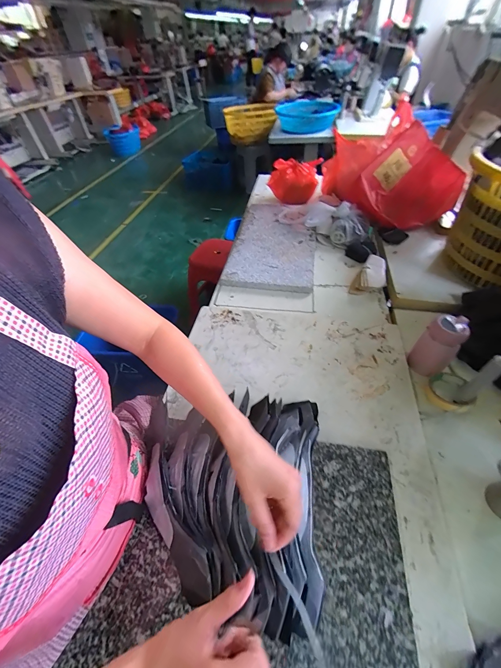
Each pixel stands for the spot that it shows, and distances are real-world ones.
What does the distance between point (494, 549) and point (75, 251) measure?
72.1 centimetres

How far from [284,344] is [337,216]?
2.080ft

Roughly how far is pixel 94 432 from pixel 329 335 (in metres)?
0.569

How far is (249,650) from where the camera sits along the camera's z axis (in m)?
0.241

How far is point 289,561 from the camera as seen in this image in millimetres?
368

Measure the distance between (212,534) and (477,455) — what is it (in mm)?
483

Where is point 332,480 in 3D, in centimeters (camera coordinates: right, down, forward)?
(13.8, 24.7, 46.1)

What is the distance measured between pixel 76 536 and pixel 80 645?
0.260 m

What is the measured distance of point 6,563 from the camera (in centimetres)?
17.4

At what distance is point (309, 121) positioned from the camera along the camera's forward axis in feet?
7.192

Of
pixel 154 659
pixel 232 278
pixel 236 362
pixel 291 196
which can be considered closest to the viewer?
pixel 154 659

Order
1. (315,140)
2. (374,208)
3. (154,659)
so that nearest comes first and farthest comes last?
(154,659), (374,208), (315,140)

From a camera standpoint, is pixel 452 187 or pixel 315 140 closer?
pixel 452 187

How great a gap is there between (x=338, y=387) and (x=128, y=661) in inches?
19.62

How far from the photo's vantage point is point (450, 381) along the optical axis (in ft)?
1.981

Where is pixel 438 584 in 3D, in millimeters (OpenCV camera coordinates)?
(264, 352, 385)

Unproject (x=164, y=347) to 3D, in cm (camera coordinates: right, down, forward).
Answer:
(-11.9, 1.8, 38.0)

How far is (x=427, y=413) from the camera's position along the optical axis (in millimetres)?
555

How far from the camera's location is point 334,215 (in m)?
1.036

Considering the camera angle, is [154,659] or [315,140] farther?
[315,140]

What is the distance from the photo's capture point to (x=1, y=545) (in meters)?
0.185

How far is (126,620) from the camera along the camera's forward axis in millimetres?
363

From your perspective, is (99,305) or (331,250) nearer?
(99,305)
